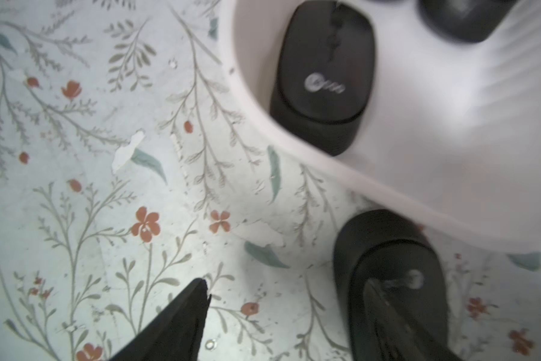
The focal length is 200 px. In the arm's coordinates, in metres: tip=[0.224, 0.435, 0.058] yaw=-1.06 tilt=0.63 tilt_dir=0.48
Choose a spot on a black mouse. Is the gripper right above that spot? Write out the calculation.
Black mouse: pixel (325, 69)
Going straight down, the gripper lands at: (285, 271)
Error right in the image ≈ 0.019 m
Error up in the image ≈ 0.108 m
Image right, in the arm's axes = (cos(yaw), sin(yaw)) = (cos(-1.06), sin(-1.06)) = (0.489, -0.872)
Image up, in the arm's axes = (-sin(yaw), cos(yaw)) = (0.872, 0.489)
Move = error right × image right + error up × image up = 0.019 × (0.489, -0.872) + 0.108 × (0.872, 0.489) = (0.103, 0.036) m
Goal = tip + move = (0.224, 0.435) + (0.103, 0.036) = (0.327, 0.471) m
Distance to move = √(0.103² + 0.036²) = 0.109 m
Lined up (within 0.02 m)? 0.109 ≥ 0.02, so no
